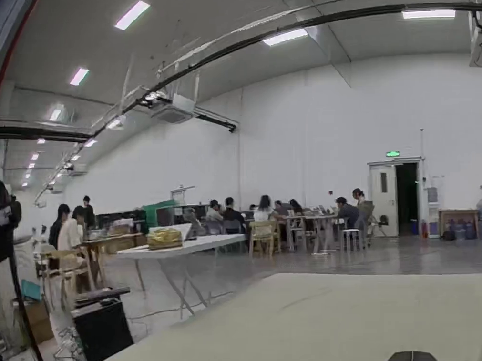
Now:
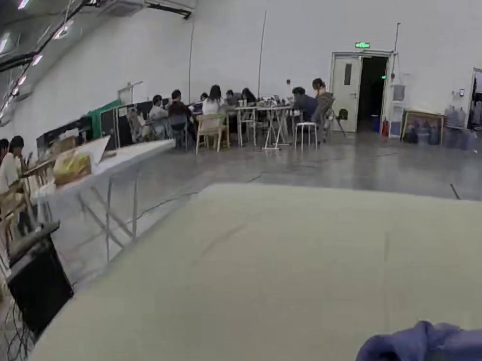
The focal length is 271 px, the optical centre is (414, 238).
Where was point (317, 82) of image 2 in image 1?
[357, 191]
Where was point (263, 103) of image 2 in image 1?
[310, 212]
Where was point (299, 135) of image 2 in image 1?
[345, 242]
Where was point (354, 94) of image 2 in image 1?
[392, 201]
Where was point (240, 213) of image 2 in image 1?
[302, 291]
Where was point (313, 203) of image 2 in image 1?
[361, 284]
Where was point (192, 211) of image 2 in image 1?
[261, 289]
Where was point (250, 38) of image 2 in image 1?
[292, 153]
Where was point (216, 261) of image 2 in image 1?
[285, 318]
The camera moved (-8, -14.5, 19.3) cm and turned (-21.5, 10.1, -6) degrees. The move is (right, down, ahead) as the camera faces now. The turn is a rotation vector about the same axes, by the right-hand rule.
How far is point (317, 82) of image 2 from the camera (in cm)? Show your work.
Match in image 1: (357, 191)
Lens distortion: too large to triangulate
Depth by eye ≈ 465.9 cm
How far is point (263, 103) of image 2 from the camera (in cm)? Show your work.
Match in image 1: (310, 212)
Lens distortion: too large to triangulate
Depth by eye ≈ 405.7 cm
